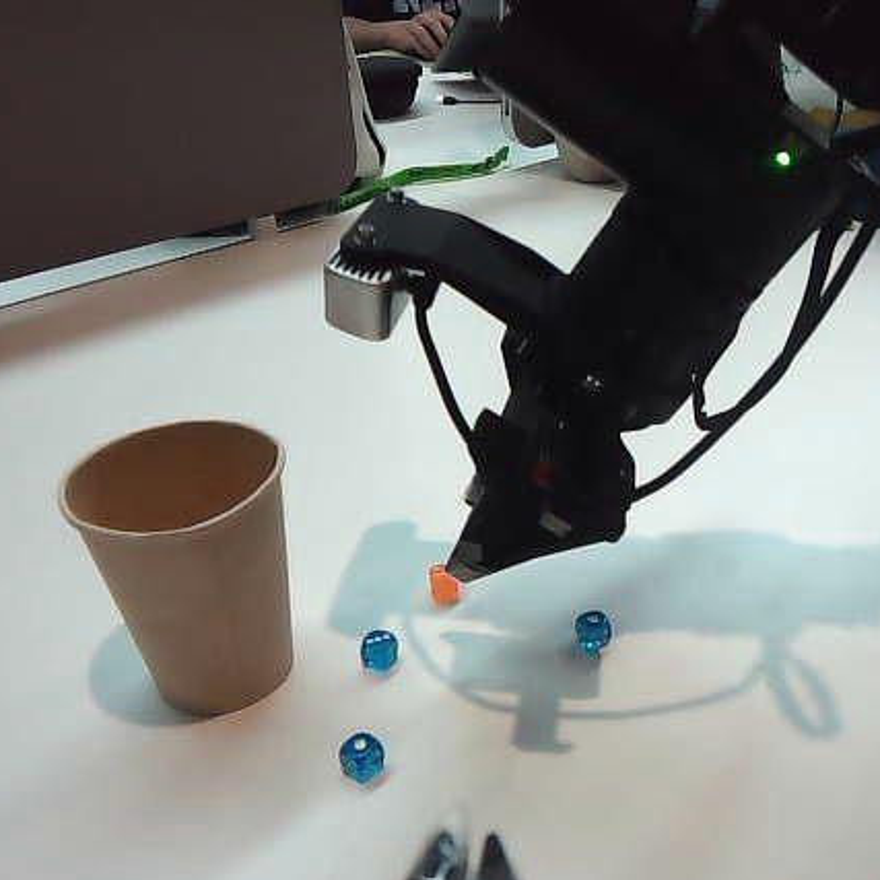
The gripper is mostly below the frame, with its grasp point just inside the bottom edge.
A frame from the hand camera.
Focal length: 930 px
lateral correction for the cup ... left
fingertips to the cup along approach axis ... 192 mm
